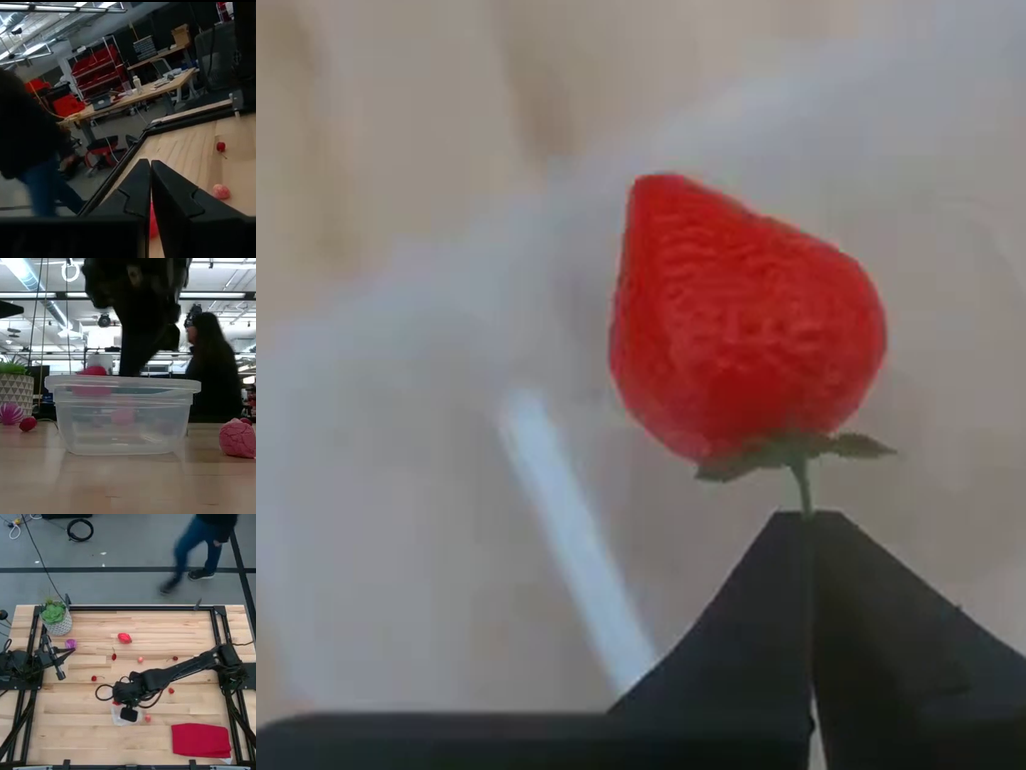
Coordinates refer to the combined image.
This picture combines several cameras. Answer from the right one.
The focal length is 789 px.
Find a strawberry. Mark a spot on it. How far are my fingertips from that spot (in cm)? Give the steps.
Where the fingertips would meet: at (810, 536), depth ≈ 10.9 cm
Strawberry: at (742, 321), depth ≈ 10.5 cm
Ahead = object depth − fingertip depth = 10.5 − 10.9 = -0.4 cm
Right of the fingertips ≈ -0.9 cm
Down from the fingertips ≈ -2.9 cm
Distance = √(ahead² + right² + down²) = √((-0.4)² + (-0.9)² + (-2.9)²) = 3.1 cm
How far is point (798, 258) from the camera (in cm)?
11.2
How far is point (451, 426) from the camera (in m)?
0.18
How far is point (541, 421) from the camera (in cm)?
18.0
